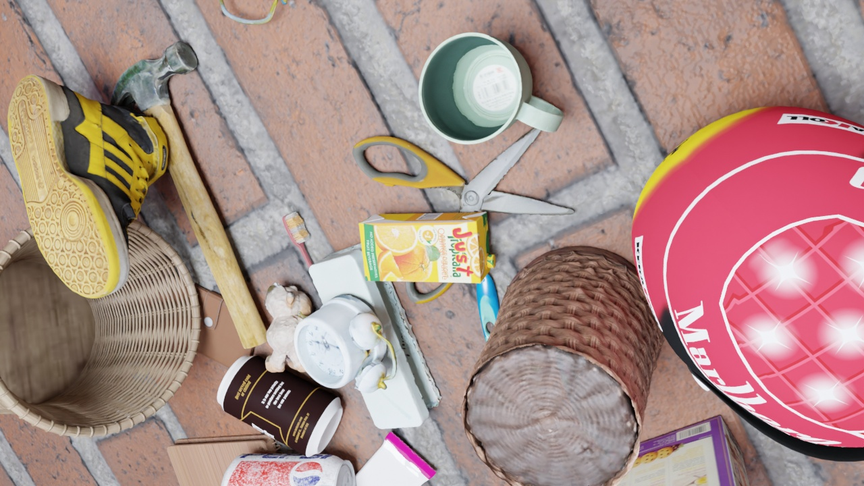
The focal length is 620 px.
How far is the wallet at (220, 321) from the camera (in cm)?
74.2
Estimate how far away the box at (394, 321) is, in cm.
65.3
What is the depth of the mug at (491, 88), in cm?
51.7
